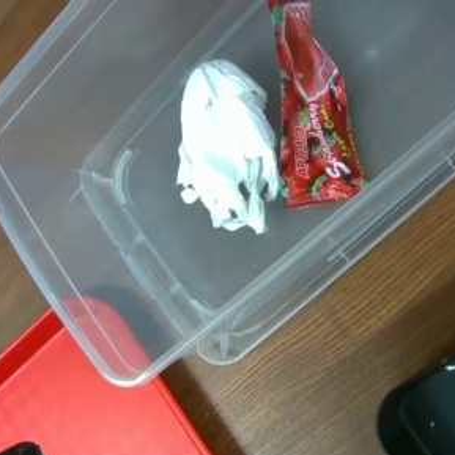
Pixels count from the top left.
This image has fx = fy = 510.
> If the photo is rotated 180 degrees, on which side of the white tissue does the red wrapper appear, right or left?
left
> Pick the item nearer the photo's left edge: the white tissue or the red wrapper?
the white tissue
